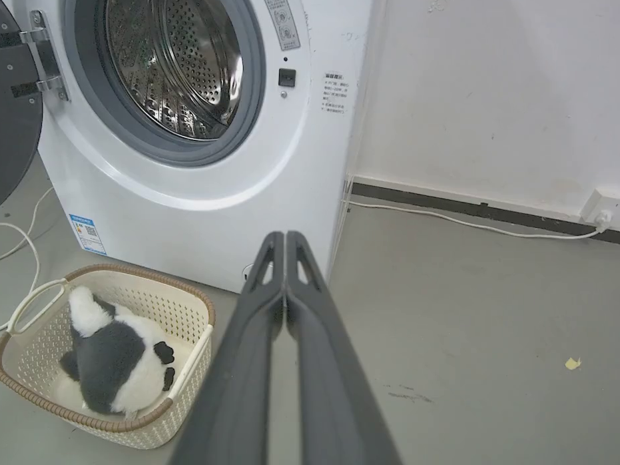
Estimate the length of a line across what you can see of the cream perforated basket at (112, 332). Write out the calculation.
True span ≈ 26.3 cm
Edges: (71, 422), (143, 269)
Apparent span = √((143 - 71)² + (422 - 269)²) = 169 px
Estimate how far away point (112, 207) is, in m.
0.678
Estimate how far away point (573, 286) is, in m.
0.803
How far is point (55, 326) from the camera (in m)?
0.579
